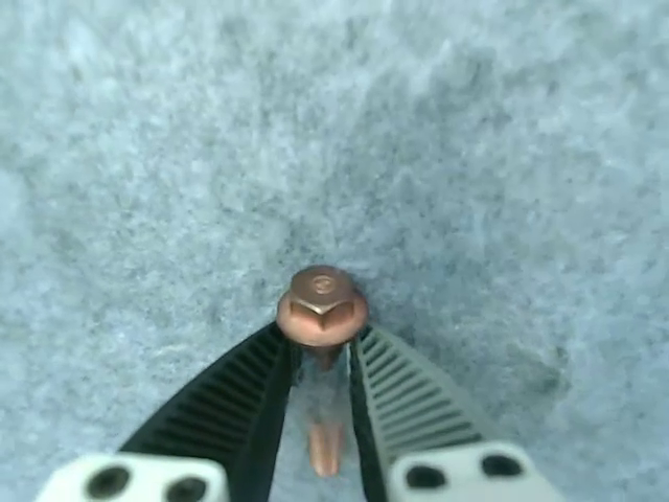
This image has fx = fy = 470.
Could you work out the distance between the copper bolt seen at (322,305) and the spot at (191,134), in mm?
~43 mm
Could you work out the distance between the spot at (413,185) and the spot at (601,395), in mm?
~80 mm
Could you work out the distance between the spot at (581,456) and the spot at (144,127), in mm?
~145 mm
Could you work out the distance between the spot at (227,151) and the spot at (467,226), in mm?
~52 mm
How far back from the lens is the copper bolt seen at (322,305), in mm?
~101 mm
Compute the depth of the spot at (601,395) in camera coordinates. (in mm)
~124 mm
